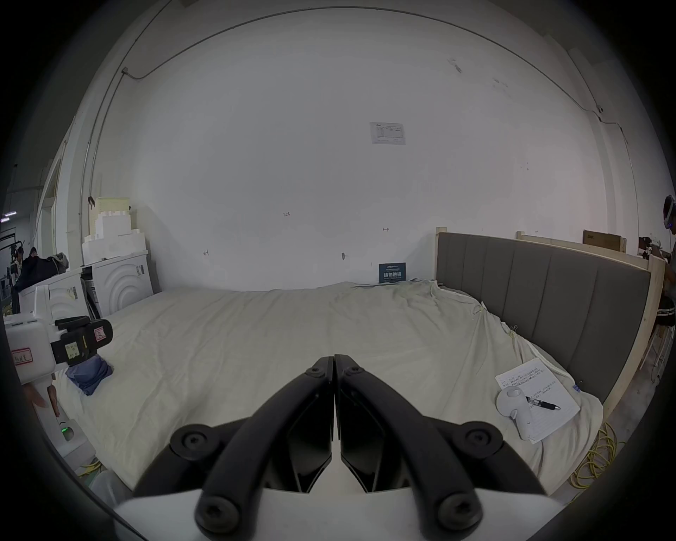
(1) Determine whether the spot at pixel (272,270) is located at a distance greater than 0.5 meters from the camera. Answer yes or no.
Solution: Yes.
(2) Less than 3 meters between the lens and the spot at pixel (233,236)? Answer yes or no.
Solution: Yes.
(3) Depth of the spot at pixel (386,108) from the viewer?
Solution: 1.02 meters.
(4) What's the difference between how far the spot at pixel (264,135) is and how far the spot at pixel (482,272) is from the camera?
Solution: 0.41 meters.
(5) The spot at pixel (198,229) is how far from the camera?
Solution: 1.21 meters.
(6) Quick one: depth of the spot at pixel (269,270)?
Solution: 1.26 meters.
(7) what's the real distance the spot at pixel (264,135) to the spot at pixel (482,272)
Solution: 1.46 meters.
